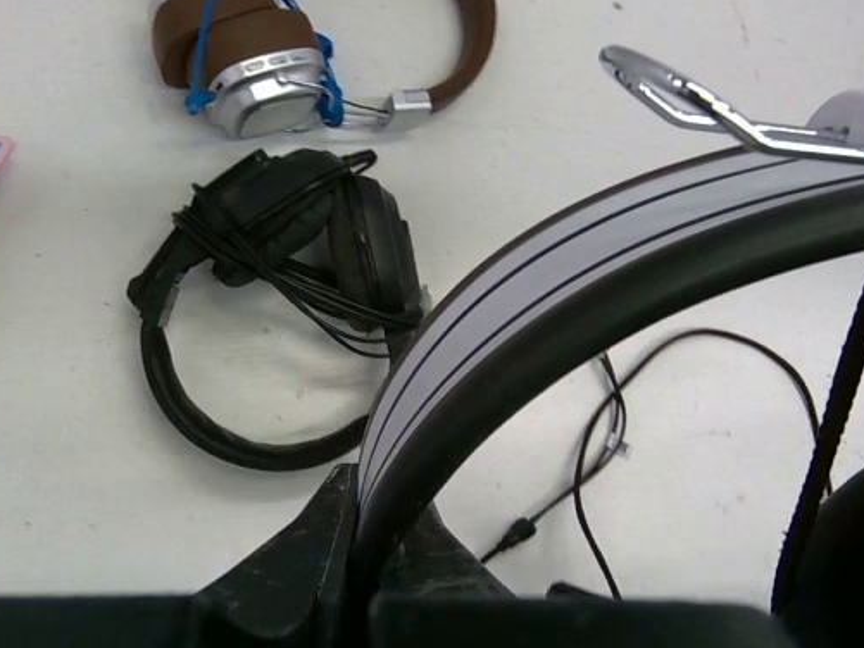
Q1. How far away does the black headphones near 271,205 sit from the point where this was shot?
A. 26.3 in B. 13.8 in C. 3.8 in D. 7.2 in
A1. B

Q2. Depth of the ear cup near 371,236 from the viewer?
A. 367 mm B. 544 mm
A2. A

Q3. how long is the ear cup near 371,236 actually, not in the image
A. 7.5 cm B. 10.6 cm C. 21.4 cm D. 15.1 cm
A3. A

